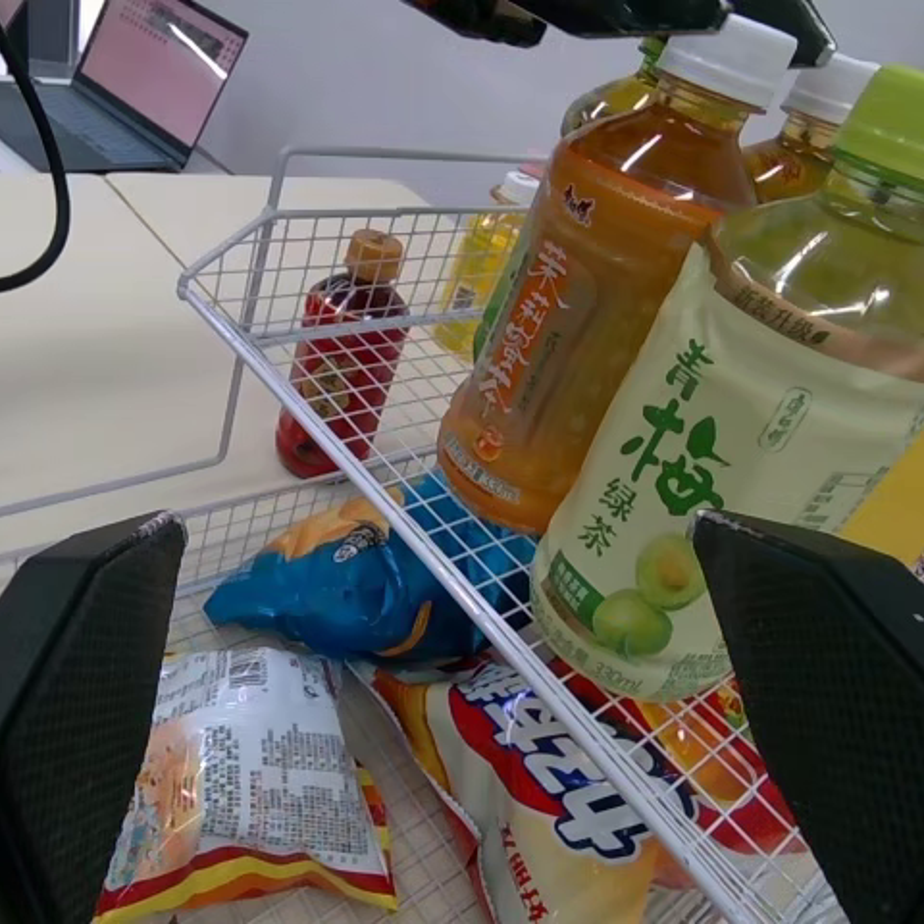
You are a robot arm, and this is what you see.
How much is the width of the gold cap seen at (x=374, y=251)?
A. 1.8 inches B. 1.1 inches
B
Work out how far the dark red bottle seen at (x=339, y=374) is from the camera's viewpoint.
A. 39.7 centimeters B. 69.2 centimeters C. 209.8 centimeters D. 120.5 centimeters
A
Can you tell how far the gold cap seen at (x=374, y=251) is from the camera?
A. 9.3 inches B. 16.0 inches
B
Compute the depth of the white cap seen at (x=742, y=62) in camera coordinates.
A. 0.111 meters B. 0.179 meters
B
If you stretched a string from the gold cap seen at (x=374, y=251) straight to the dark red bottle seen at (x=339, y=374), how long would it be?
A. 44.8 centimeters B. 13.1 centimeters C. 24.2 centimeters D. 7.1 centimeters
D
